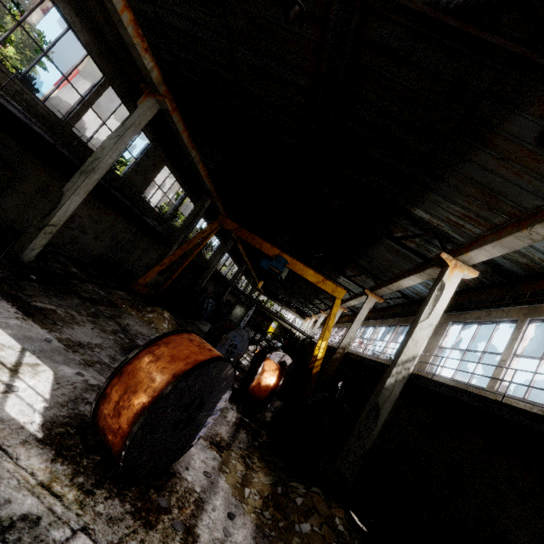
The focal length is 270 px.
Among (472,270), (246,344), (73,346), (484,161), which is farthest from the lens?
(246,344)

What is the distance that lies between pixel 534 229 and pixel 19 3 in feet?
81.3

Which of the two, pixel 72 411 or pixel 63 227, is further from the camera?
pixel 63 227

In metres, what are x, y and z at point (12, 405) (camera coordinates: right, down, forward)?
(-3.68, 1.90, 3.85)

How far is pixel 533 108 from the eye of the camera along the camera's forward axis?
5645 mm

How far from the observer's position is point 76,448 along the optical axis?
386 centimetres

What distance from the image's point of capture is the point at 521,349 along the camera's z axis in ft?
28.1

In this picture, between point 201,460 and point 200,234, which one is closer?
point 201,460

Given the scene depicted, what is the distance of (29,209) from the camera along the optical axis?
11484 millimetres

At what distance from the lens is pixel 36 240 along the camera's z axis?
9242 mm

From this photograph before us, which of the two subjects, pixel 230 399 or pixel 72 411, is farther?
pixel 230 399

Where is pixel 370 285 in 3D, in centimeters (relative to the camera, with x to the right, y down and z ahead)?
(759, 102, 2103)

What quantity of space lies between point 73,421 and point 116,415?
4.39 ft

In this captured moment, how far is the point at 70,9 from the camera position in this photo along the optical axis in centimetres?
910

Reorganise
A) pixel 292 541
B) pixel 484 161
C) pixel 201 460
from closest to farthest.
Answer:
pixel 292 541
pixel 201 460
pixel 484 161

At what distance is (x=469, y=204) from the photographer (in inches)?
344

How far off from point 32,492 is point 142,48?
11373 millimetres

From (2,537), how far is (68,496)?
72 cm

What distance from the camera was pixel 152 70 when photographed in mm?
9539

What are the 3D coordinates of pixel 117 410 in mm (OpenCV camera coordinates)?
(-2053, 1838, 3619)

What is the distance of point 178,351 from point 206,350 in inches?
18.5

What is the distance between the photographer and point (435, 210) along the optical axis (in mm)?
9875

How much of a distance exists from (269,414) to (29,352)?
8189 millimetres
